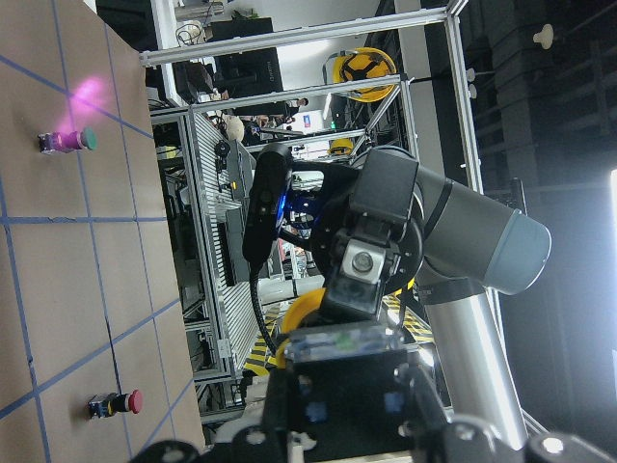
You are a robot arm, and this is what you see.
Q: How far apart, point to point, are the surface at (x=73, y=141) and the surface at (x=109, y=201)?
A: Around 0.235 m.
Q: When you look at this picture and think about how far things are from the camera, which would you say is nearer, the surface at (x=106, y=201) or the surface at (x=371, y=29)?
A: The surface at (x=106, y=201).
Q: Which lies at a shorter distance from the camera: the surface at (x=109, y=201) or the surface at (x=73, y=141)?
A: The surface at (x=73, y=141).
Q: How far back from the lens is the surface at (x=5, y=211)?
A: Around 0.614 m.
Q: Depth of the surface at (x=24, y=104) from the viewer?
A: Around 0.695 m.
